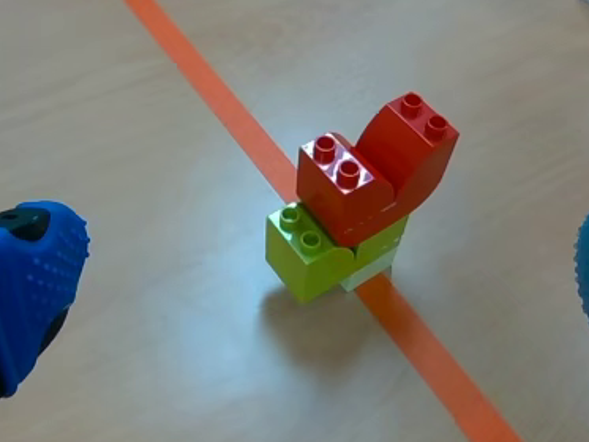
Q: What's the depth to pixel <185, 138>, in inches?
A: roughly 14.3 inches
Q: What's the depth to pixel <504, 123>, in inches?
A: roughly 15.1 inches
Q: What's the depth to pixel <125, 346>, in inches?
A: roughly 11.6 inches
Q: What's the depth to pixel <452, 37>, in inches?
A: roughly 16.6 inches
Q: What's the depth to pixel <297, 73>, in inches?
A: roughly 15.6 inches
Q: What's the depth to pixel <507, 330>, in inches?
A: roughly 12.2 inches
